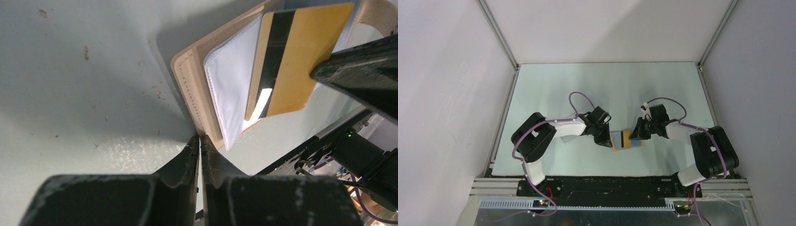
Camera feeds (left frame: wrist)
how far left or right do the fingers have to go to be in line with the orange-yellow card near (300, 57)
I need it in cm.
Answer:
right 6.7
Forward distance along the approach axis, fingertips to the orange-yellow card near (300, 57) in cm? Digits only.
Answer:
3.1
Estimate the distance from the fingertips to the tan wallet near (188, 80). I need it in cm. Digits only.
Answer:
5.5
